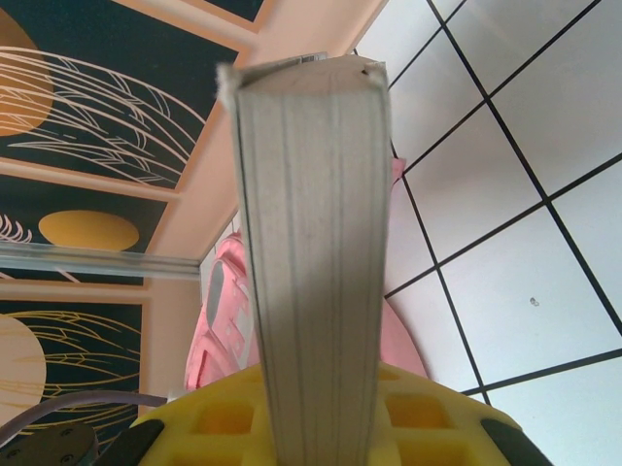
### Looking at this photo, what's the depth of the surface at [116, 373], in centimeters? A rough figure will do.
Roughly 76 cm from the viewpoint.

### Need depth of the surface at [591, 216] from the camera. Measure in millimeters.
Its depth is about 234 mm.

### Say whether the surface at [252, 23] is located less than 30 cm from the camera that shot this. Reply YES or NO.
NO.

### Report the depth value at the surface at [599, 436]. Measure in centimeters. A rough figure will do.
About 22 cm.

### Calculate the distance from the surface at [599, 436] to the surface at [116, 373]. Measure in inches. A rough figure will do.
roughly 31 in

